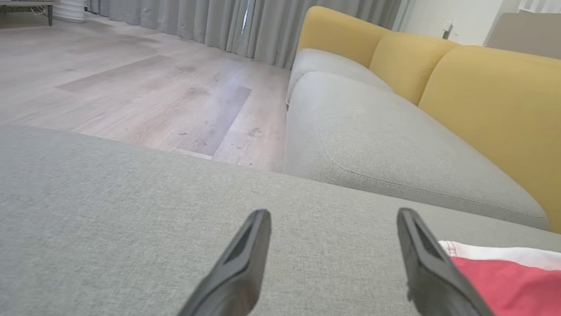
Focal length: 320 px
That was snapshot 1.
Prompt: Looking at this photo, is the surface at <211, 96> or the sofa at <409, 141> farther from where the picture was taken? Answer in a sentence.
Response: Between the surface at <211, 96> and the sofa at <409, 141>, the greater distance from the camera belongs to the surface at <211, 96>.

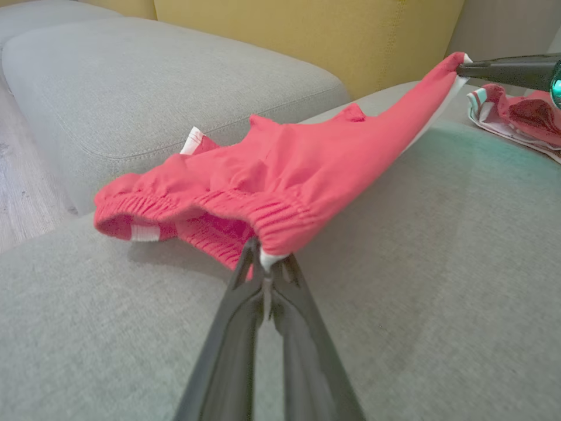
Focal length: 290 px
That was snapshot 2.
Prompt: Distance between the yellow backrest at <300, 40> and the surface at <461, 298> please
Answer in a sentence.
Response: The segment joining the yellow backrest at <300, 40> and the surface at <461, 298> has a length of 2.5 ft.

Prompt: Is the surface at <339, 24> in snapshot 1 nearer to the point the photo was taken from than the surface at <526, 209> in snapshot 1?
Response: no

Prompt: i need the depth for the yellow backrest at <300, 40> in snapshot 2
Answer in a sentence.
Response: The distance between the lens and the yellow backrest at <300, 40> in snapshot 2 is 2.4 ft.

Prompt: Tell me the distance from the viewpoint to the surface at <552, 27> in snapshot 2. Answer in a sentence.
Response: The z-distance from the camera to the surface at <552, 27> in snapshot 2 is 2.2 ft.

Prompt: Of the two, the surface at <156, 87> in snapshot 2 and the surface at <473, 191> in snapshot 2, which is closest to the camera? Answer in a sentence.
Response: In the depth comparison of the surface at <156, 87> in snapshot 2 and the surface at <473, 191> in snapshot 2, the closer one is the surface at <473, 191> in snapshot 2.

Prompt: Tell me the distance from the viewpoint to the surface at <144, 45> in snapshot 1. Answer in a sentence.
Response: Measured from the camera, the surface at <144, 45> in snapshot 1 is 9.1 ft away.

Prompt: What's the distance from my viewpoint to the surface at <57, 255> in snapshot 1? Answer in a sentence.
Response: The depth of the surface at <57, 255> in snapshot 1 is 0.7 ft.

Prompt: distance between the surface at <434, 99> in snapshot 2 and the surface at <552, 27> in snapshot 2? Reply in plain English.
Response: Straight-line distance, the surface at <434, 99> in snapshot 2 to the surface at <552, 27> in snapshot 2: 2.3 ft.

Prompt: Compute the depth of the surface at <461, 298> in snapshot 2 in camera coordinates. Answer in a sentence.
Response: Seen from the camera, the surface at <461, 298> in snapshot 2 lies at a depth of 0.5 ft.

